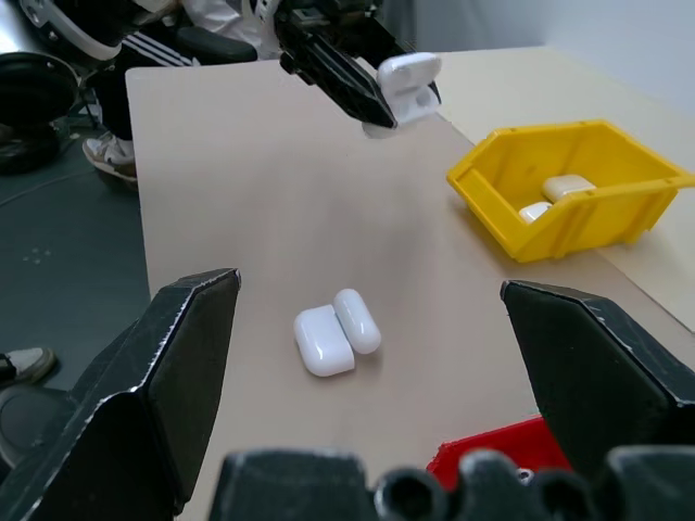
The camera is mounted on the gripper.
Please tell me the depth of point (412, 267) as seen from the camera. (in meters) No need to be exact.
0.35 m
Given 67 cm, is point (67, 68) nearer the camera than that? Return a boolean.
true
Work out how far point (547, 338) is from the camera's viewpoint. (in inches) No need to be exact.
3 in
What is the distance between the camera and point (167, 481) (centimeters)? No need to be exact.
6 cm
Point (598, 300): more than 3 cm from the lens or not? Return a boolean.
true
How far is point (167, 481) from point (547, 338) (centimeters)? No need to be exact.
7 cm
